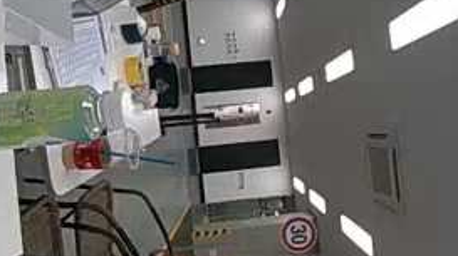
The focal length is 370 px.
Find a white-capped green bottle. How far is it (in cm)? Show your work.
Location: (17, 119)
Edges: (36, 91), (41, 145)
Span in the image = sqrt((41 - 36)**2 + (145 - 91)**2) = 54 px
Real span ~ 5.0 cm
Depth = focal length * real span / span in the image = 370 * 5.0 / 54 = 34.3 cm
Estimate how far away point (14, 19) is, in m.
0.365
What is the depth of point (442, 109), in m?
2.632
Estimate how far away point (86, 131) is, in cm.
34.1
